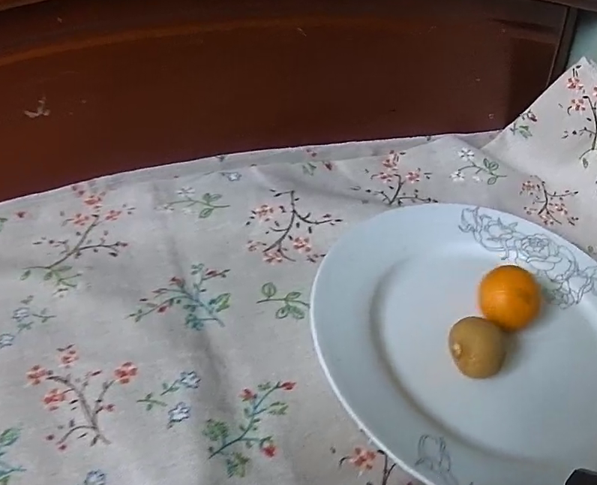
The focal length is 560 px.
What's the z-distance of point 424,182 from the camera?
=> Around 15.2 in.
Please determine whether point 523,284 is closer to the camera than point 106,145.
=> yes
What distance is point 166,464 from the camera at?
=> 8.3 in from the camera.
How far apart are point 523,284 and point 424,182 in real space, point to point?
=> Best guess: 5.2 in.
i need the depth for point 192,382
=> I'd estimate 9.5 in.
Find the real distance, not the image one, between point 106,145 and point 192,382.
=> About 6.7 in apart.
